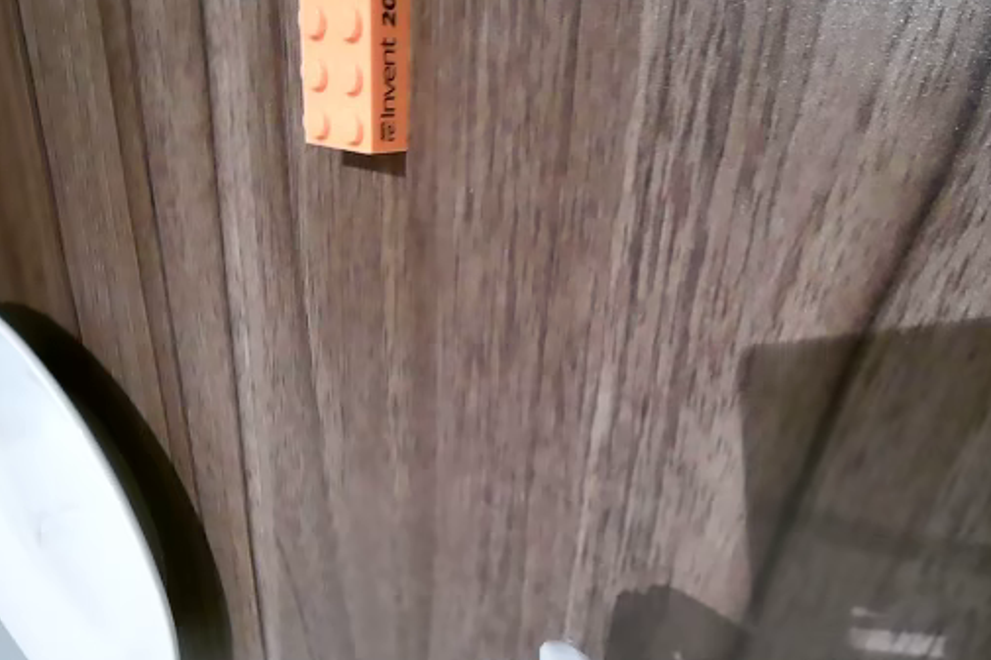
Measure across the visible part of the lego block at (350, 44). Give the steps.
Physical size ≈ 2.0 cm
Opposite edges: (301, 44), (409, 44)
Apparent size = 409 − 301 = 108 px
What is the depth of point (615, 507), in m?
0.129
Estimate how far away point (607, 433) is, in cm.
12.5
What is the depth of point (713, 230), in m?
0.103
